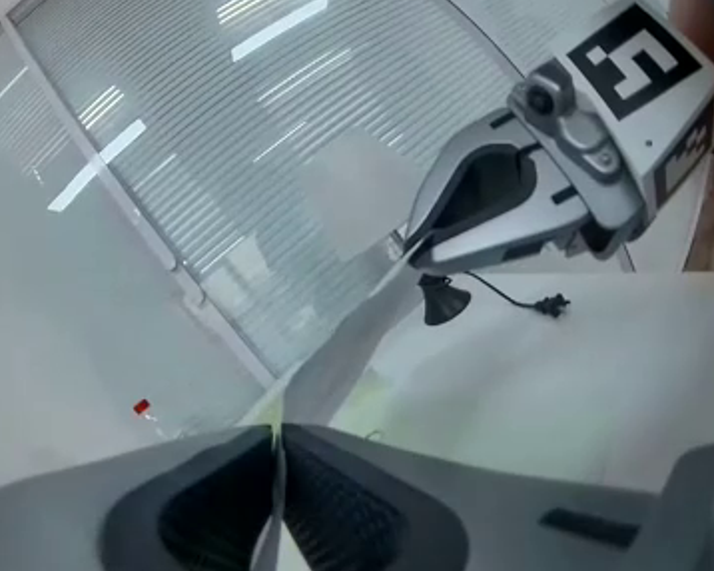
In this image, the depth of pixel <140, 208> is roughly 52.3 centimetres.
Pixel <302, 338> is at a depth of 63.9 centimetres.
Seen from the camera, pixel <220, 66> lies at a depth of 55.8 centimetres.
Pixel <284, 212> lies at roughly 61.6 centimetres from the camera.
